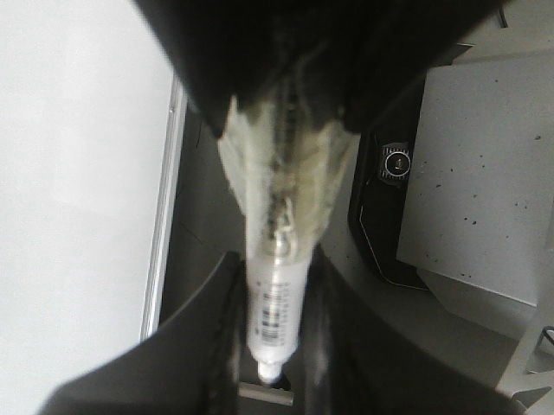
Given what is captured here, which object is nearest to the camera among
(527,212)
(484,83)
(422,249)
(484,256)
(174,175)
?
(174,175)

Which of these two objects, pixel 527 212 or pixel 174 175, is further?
pixel 527 212

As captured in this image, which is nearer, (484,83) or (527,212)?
(527,212)

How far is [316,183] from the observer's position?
0.081m

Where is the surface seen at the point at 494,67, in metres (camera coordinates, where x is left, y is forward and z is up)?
(-0.303, 0.597, 0.168)

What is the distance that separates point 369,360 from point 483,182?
1.928 feet

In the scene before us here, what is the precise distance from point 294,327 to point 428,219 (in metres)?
0.660

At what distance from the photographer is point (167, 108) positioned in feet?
1.218

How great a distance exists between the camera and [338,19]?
2.22 inches

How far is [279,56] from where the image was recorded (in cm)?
6.1

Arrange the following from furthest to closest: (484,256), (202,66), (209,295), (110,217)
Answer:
(484,256), (110,217), (209,295), (202,66)

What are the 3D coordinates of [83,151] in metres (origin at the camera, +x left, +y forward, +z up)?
(0.144, 0.317, 0.027)

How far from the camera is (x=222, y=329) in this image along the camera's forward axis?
0.254 ft

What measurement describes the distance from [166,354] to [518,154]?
56.6cm

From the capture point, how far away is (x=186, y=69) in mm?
61

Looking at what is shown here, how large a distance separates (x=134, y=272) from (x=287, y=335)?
11.72 inches

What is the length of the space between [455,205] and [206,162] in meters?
0.607

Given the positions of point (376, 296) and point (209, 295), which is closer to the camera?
point (209, 295)

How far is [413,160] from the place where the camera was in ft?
2.663

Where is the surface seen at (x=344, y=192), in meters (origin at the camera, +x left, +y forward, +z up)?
(-0.163, 1.027, -0.010)

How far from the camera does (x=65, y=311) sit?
0.328 m

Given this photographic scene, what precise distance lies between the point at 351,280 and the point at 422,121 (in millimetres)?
438

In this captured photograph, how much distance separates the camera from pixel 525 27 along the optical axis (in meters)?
0.939
